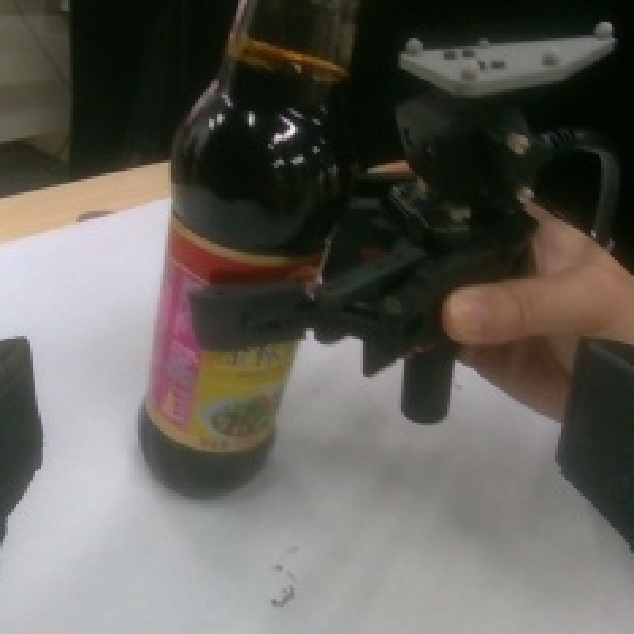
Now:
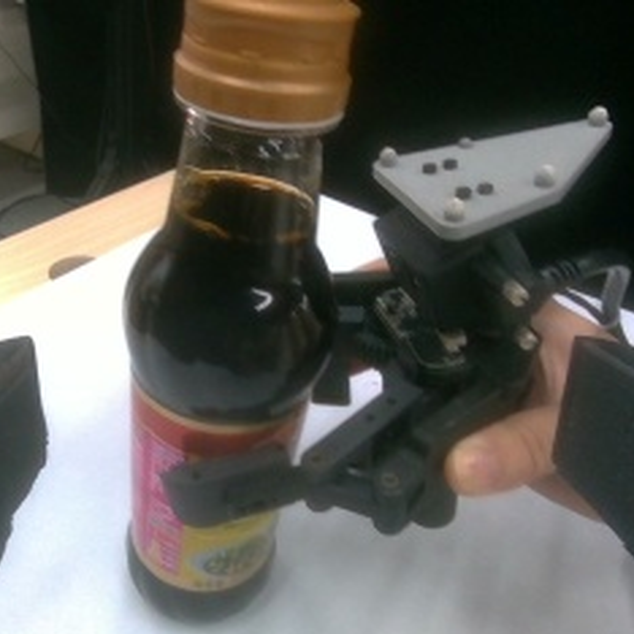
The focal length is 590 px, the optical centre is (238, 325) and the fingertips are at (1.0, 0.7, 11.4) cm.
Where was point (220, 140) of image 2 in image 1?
out of view
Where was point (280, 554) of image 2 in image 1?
[279, 446]
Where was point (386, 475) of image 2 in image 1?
[389, 300]
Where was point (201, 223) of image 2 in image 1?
[251, 60]
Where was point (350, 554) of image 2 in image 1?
[345, 457]
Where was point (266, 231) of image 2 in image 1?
[305, 68]
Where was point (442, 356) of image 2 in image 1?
[448, 223]
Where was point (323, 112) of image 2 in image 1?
out of view
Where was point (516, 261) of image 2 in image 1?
[519, 127]
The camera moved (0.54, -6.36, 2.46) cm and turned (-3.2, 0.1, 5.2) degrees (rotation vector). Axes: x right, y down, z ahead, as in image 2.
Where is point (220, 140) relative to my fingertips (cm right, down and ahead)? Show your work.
In image 1: out of view, so can't triangulate
Depth by eye ≈ 13.8 cm
Right of the camera = (x − centre x) × depth ÷ focal length = (220 − 238) × 13.8 ÷ 590 = -0.4 cm
Down from the camera = (y − centre y) × depth ÷ focal length = (140 − 325) × 13.8 ÷ 590 = -4.3 cm
Offset = (right, down, depth) − fingertips = (-0.4, -4.3, 13.8) − (1.0, 0.7, 11.4) = (-1.4, -5.0, 2.4) cm
If I closed now, would that point be between the fingertips? no
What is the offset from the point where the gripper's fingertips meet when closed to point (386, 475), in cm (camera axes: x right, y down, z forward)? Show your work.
In image 1: (389, 300)
Lens distortion: small
Without the rotation = (389, 300) rotated by (3.2, -0.1, -5.2) degrees = (384, 253)
Disparity in y = 253 − 475 = -222 px
Pixels from centre = 253 − 325 = -72 px
Depth = (focal length × move down − pixels from centre × move ahead) ÷ disparity = (590 × (-6.36) − (-72) × 2.46) ÷ (-222) = (-3752.4 − (-177.12)) ÷ (-222) = -3575.28 ÷ (-222) = 16.1 cm
Right of the camera = (x − centre x) × depth ÷ focal length = (386 − 238) × 16.1 ÷ 590 = 4.0 cm
Down from the camera = (y − centre y) × depth ÷ focal length = (475 − 325) × 16.1 ÷ 590 = 4.1 cm
Offset = (right, down, depth) − fingertips = (4.0, 4.1, 16.1) − (1.0, 0.7, 11.4) = (3.0, 3.4, 4.7) cm
If I closed now, would that point be between the fingertips? no
